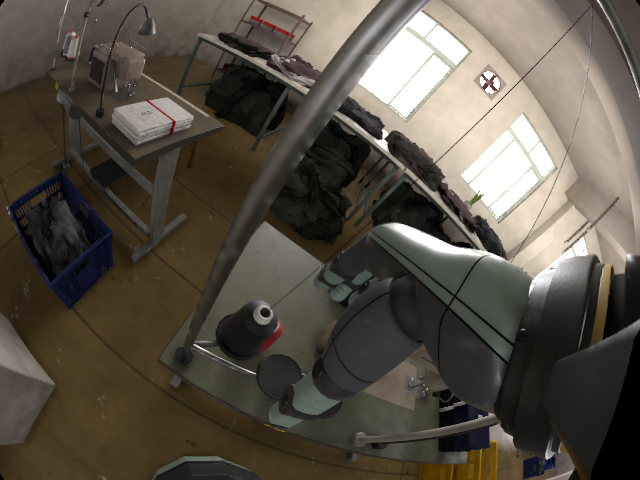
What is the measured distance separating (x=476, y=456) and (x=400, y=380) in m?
1.34

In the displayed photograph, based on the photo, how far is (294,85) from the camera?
6.383ft

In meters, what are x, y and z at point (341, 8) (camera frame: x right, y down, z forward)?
(0.360, -3.880, 2.652)

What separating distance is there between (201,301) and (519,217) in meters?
5.64

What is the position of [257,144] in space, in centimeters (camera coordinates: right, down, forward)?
(-69.2, -105.7, 244.0)

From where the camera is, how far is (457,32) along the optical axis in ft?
7.81

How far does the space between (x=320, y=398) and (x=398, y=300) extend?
69mm

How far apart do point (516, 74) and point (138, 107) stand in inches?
198.07

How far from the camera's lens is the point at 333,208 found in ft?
6.32

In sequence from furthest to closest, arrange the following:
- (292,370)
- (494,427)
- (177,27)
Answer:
(177,27)
(494,427)
(292,370)

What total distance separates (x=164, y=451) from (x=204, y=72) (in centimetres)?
504.8

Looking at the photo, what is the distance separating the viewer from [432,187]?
2228 mm

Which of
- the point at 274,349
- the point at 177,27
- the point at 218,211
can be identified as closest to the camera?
the point at 274,349

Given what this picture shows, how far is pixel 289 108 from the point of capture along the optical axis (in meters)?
3.96

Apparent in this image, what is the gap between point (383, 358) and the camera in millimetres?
86

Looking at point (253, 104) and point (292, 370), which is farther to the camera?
point (253, 104)

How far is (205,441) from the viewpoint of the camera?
75.0 cm

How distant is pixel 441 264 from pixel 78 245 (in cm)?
133.7

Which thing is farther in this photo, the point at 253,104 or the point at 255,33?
the point at 255,33

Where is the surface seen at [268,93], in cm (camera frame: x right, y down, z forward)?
(-58.2, -165.7, 231.0)

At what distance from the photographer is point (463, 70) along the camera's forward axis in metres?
2.75

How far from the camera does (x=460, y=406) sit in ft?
2.05

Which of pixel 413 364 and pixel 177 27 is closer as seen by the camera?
pixel 413 364
